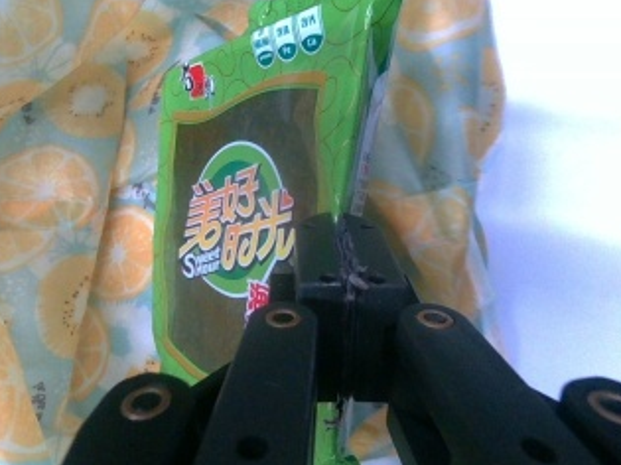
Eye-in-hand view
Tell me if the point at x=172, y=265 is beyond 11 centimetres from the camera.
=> Yes.
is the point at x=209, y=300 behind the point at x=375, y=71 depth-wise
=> Yes.
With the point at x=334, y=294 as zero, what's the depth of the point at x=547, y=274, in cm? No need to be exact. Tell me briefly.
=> Around 10 centimetres, I think.
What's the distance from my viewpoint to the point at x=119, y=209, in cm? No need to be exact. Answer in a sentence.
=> It's about 23 centimetres away.
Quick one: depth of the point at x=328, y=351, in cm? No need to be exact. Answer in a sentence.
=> I'd say 8 centimetres.
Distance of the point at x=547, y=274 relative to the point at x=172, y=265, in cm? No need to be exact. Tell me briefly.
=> Around 16 centimetres.
